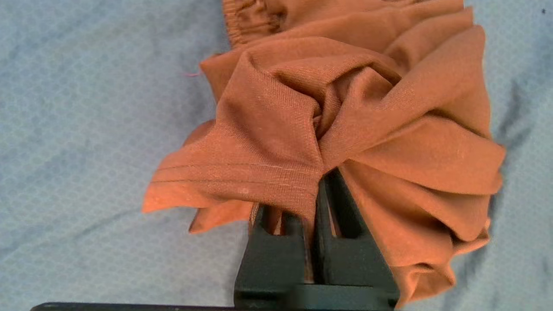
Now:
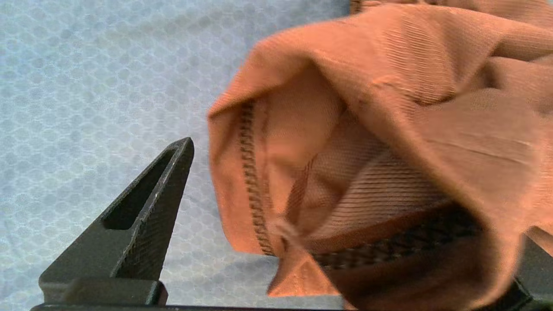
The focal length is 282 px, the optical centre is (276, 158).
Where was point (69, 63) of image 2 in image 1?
[20, 77]
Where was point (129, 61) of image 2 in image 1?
[65, 70]
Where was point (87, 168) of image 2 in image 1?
[53, 153]
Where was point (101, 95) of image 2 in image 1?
[50, 99]
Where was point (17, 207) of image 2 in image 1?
[8, 187]
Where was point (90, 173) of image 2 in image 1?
[55, 157]
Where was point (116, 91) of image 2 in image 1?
[61, 94]
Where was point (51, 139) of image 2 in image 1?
[21, 136]
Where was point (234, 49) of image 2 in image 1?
[144, 50]
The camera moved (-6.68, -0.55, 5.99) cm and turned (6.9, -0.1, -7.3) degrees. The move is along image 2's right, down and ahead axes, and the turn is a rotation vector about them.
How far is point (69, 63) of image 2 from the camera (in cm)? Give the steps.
In image 1: (20, 77)
Lens distortion: small
Without the rotation = (20, 77) rotated by (-6.9, 0.1, 7.3) degrees = (39, 82)
Disparity in x = 39 - 69 = -30 px
Pixels from centre = 39 - 276 = -237 px
Depth = (focal length * move right - pixels from centre * move ahead) / disparity = (282 * (-6.68) - (-237) * 5.99) / (-30) = (-1883.76 - (-1419.63)) / (-30) = -464.13 / (-30) = 15.5 cm
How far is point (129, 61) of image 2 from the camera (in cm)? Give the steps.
In image 1: (65, 70)
Lens distortion: small
Without the rotation = (65, 70) rotated by (-6.9, 0.1, 7.3) degrees = (83, 81)
Disparity in x = 83 - 129 = -46 px
Pixels from centre = 83 - 276 = -193 px
Depth = (focal length * move right - pixels from centre * move ahead) / disparity = (282 * (-6.68) - (-193) * 5.99) / (-46) = (-1883.76 - (-1156.07)) / (-46) = -727.69 / (-46) = 15.8 cm
